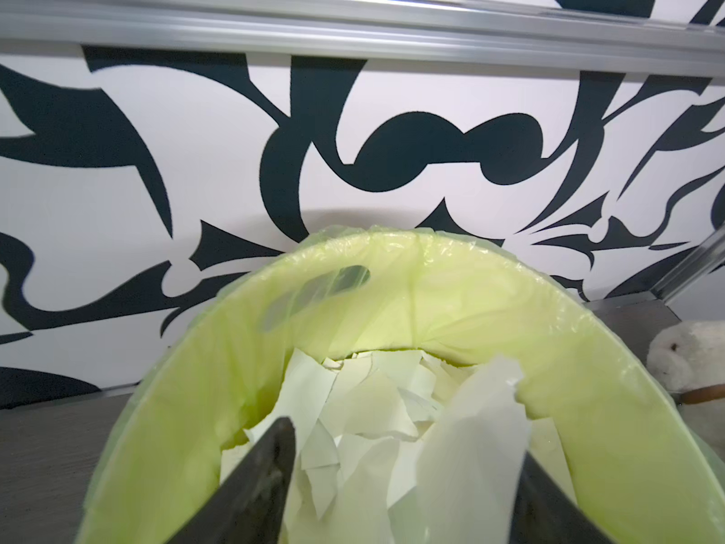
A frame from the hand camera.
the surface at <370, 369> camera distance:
288 mm.
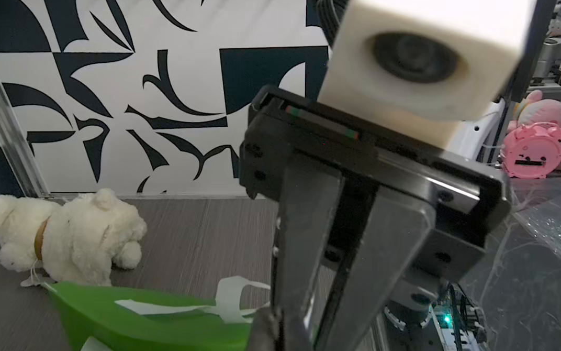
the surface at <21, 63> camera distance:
671 mm.
